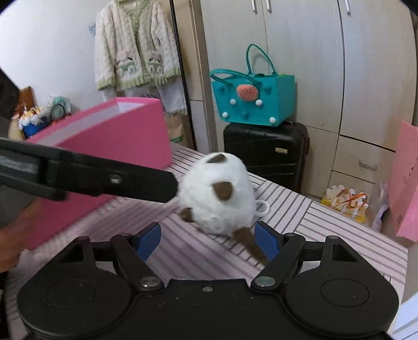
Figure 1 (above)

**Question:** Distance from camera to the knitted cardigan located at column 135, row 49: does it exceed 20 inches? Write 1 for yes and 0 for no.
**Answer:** 1

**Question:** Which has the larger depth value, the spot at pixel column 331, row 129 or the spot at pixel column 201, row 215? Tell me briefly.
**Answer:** The spot at pixel column 331, row 129 is the farther one.

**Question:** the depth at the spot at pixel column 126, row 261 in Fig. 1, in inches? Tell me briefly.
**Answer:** About 2.6 inches from the camera.

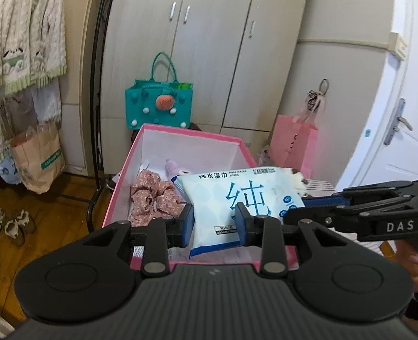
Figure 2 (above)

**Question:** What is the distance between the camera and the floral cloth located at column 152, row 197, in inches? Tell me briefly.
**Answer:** 12.4 inches, roughly.

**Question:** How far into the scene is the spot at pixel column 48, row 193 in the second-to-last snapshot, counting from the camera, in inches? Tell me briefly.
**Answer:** Depth: 2.4 inches.

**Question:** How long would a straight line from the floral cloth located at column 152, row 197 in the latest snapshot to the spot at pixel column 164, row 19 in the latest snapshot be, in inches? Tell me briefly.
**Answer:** roughly 35.5 inches

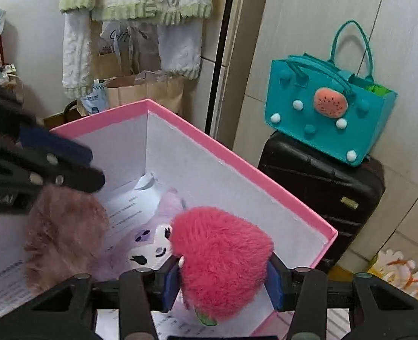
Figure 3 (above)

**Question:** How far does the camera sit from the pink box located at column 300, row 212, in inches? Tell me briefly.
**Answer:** I'd say 7.1 inches.

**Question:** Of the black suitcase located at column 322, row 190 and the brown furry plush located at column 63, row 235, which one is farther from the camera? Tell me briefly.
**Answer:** The black suitcase sits farther back.

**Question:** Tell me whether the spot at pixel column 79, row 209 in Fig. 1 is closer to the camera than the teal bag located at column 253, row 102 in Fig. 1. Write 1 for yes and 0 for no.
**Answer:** 1

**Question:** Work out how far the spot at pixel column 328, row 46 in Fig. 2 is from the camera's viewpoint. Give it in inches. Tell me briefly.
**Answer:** Somewhere near 29.9 inches.

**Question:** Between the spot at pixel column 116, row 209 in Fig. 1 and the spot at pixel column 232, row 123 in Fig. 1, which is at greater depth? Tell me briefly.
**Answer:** That's the spot at pixel column 232, row 123 in Fig. 1.

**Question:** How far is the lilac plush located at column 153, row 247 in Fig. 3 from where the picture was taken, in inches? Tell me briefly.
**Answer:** The camera is 8.6 inches from the lilac plush located at column 153, row 247 in Fig. 3.

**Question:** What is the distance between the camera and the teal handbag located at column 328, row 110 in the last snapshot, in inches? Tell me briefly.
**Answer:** 24.1 inches or so.

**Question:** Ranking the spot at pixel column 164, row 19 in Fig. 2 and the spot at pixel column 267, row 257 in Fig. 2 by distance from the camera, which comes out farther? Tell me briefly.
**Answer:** I think the spot at pixel column 164, row 19 in Fig. 2.

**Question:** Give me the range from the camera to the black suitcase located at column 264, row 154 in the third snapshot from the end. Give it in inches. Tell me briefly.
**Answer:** Approximately 29.9 inches.

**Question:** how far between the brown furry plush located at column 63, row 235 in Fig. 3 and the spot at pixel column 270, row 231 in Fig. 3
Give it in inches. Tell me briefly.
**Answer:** Just about 6.4 inches.

